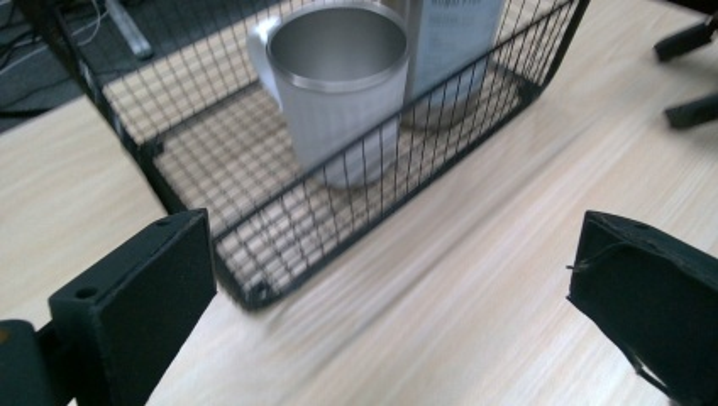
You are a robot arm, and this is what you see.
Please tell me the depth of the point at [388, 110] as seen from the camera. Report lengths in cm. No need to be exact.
23 cm or so.

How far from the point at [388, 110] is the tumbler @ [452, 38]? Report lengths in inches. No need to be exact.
Just about 3 in.

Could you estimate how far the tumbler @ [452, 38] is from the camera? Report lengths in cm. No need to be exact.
That's 24 cm.

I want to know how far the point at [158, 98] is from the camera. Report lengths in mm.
373 mm from the camera.

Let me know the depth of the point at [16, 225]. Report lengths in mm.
295 mm or so.

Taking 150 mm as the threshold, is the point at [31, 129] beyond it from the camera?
yes

